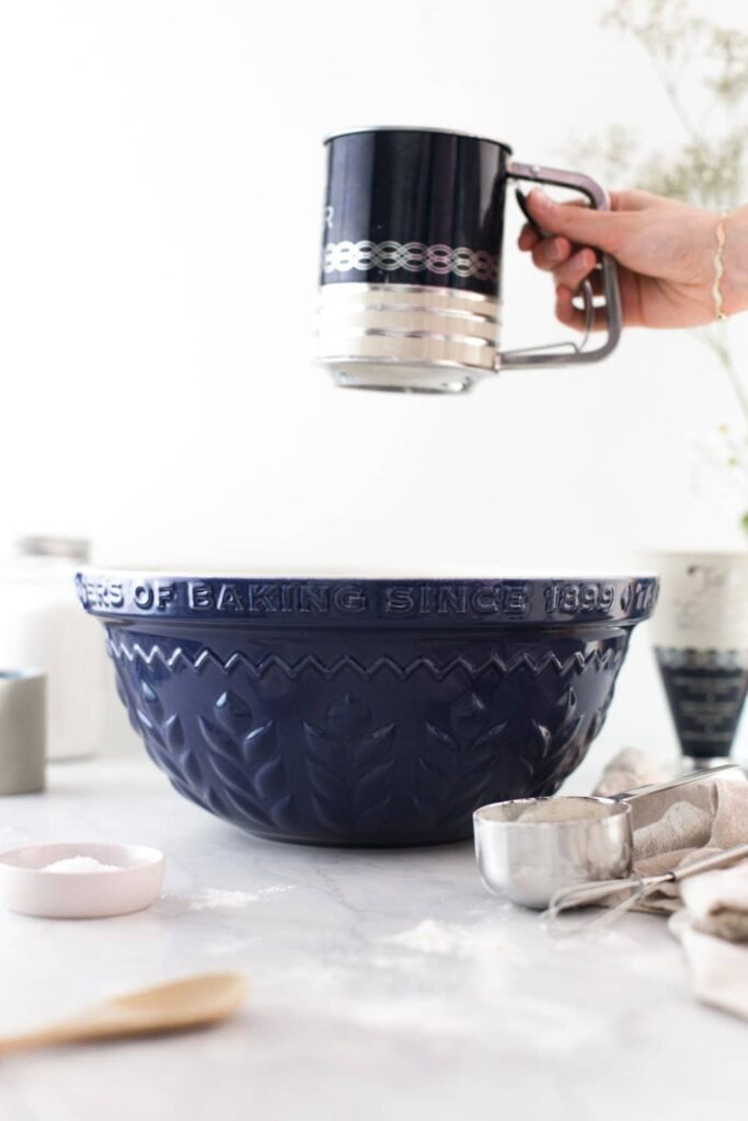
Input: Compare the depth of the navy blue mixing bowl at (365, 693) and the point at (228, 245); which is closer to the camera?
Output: The navy blue mixing bowl at (365, 693).
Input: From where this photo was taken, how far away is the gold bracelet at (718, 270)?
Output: 1.18 m.
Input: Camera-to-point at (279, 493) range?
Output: 1.47 m.
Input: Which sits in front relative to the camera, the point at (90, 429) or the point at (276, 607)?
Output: The point at (276, 607).
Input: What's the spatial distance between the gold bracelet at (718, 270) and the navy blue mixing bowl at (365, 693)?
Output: 0.39 m.
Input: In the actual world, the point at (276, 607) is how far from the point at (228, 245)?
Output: 0.60 m.
